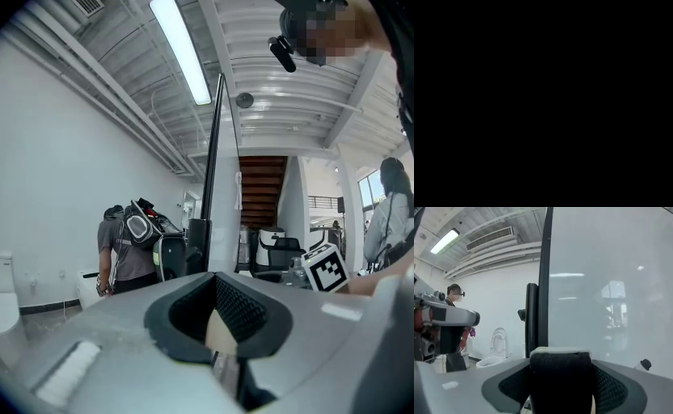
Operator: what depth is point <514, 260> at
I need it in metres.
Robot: 2.39 m from the camera.
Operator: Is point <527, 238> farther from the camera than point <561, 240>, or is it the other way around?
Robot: Looks like point <527, 238>.
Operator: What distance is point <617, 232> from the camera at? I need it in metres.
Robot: 0.16 m from the camera.
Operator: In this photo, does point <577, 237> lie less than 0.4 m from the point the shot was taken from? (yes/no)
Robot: Yes
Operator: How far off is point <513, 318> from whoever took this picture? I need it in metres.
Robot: It's about 2.20 m away.
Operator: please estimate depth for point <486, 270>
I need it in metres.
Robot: The depth is 2.61 m.
